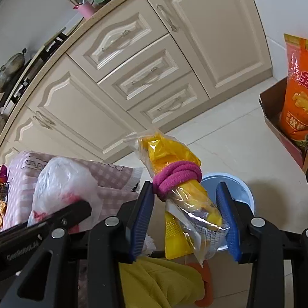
Q: I'd like to know the distance between the yellow packet at (x=171, y=153) and the point at (x=294, y=66).
A: 640 mm
Q: Quick one: depth of the yellow packet at (x=171, y=153)?
A: 127 mm
Q: From the camera's point of view, which is nearer: the point at (x=144, y=36) or the point at (x=174, y=185)?
A: the point at (x=174, y=185)
Q: depth of the point at (x=186, y=176)
A: 114 mm
Q: How far away does the point at (x=294, y=66) sit from the point where this was shot?
A: 454 mm
Q: Which is at a greater distance from the camera, the point at (x=264, y=124) or the point at (x=274, y=200)?
A: the point at (x=264, y=124)
Q: please estimate depth for the point at (x=119, y=6)
A: 542 mm
